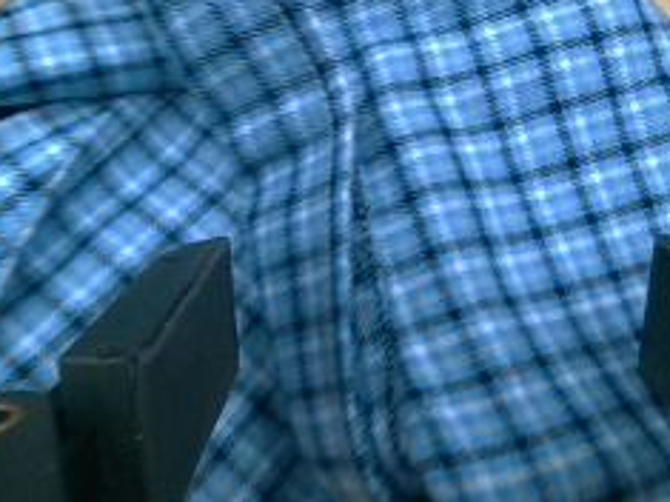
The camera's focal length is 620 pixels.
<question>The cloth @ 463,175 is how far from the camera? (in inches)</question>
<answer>4</answer>
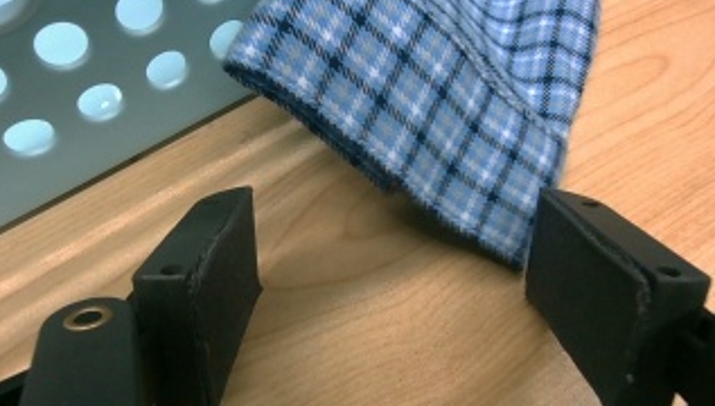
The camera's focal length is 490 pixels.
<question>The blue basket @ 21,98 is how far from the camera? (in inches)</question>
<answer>4</answer>
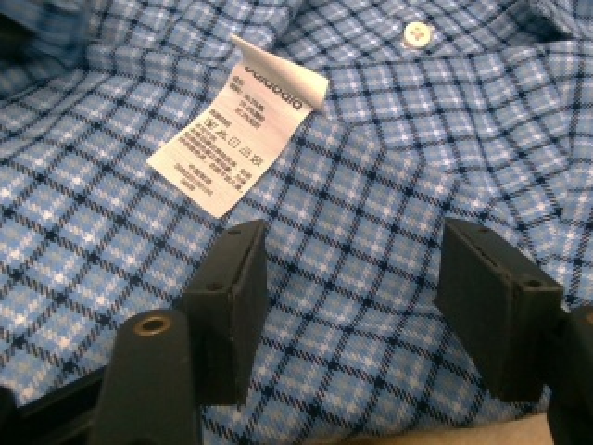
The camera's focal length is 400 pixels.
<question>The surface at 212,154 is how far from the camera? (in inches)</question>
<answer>5</answer>
